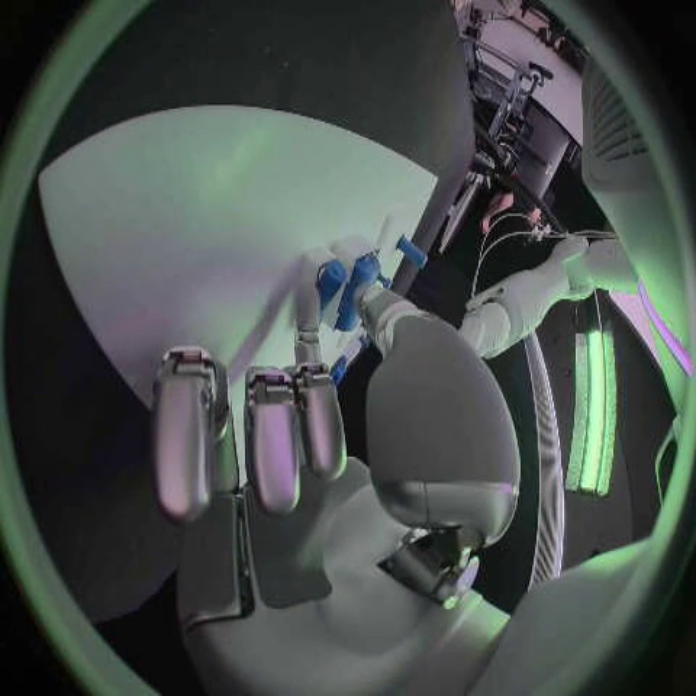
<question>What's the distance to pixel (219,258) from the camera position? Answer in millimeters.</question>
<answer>72 millimeters</answer>
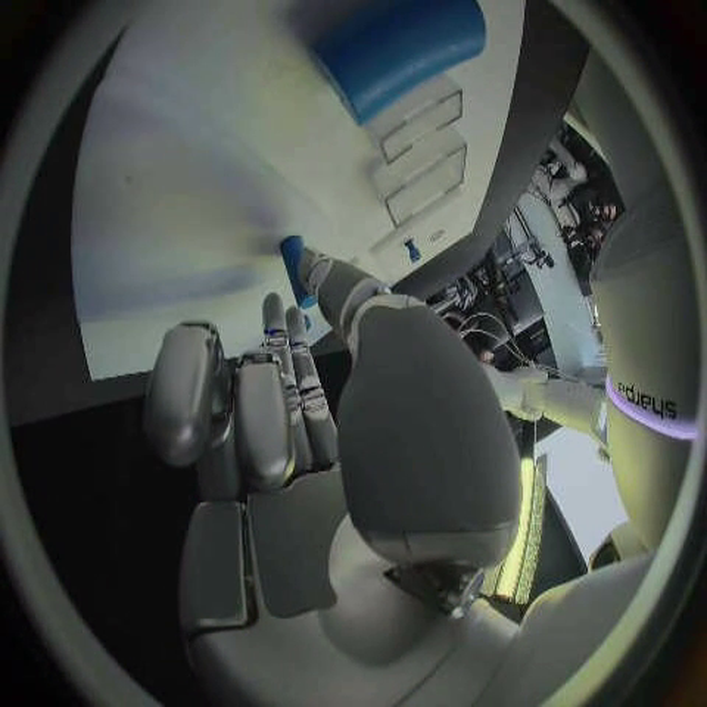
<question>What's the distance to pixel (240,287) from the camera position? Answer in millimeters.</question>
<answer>141 millimeters</answer>
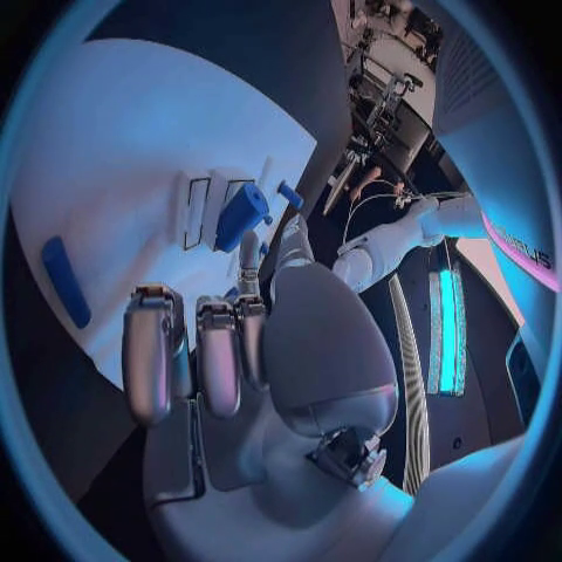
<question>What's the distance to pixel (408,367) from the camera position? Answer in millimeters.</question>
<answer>1489 millimeters</answer>
